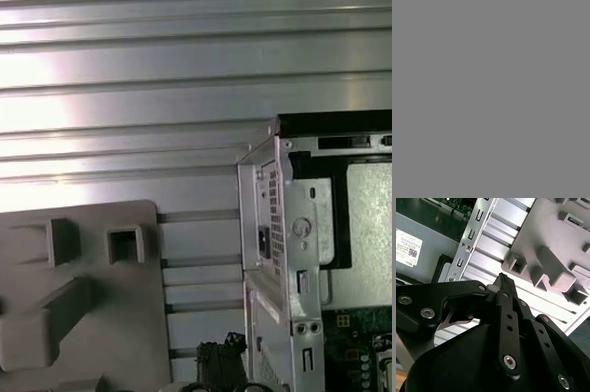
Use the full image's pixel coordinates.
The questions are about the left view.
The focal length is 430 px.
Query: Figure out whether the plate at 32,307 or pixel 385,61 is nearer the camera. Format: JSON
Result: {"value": "plate at 32,307"}
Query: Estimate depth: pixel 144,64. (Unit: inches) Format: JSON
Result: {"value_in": 15.1}
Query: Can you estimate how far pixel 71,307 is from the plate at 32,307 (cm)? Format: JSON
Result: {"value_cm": 5.3}
